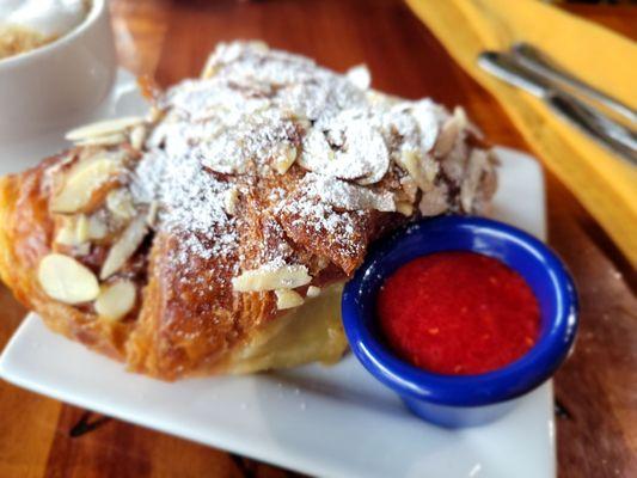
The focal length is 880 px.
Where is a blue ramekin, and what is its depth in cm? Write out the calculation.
Pixel: (461, 388)
Opposite edges: (344, 326), (576, 310)
Apparent size = sqrt((576 - 344)**2 + (326 - 310)**2) = 233 px
Actual size ~ 6.4 cm
Depth = focal length * actual size / apparent size = 880 * 6.4 / 233 = 24.2 cm
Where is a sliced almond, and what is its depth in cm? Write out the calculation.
Pixel: (349, 153)
Opposite edges: (302, 148), (389, 155)
Apparent size = sqrt((389 - 302)**2 + (155 - 148)**2) = 87 px
Actual size ~ 2.5 cm
Depth = focal length * actual size / apparent size = 880 * 2.5 / 87 = 25.3 cm
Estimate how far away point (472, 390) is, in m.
0.222
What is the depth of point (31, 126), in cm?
30.5
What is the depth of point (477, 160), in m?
0.280
